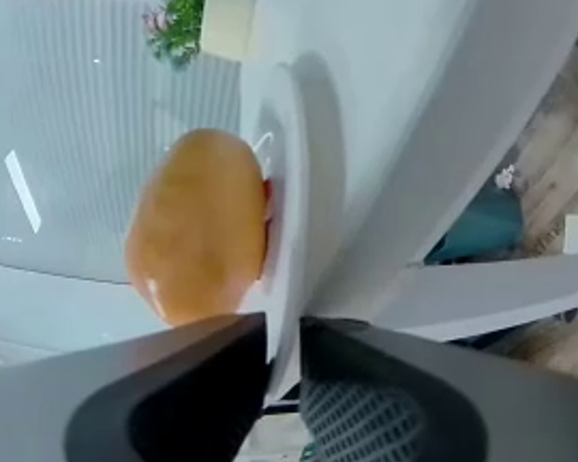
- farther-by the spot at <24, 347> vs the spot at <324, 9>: 178.8 centimeters.
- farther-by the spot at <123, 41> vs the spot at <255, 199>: 40.5 centimeters.
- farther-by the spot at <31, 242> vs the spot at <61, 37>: 50.3 centimeters.
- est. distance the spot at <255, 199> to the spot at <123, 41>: 63.8 centimeters.
